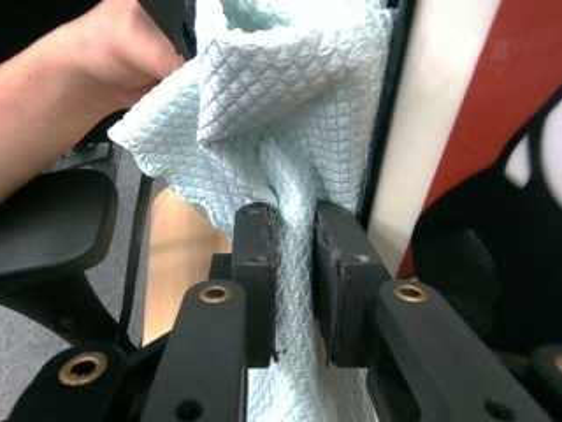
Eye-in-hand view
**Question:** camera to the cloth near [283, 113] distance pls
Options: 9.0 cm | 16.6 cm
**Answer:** 9.0 cm

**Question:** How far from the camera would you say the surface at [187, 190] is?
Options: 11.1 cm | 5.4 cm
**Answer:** 11.1 cm

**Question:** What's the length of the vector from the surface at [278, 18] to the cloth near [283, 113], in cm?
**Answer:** 2.1 cm

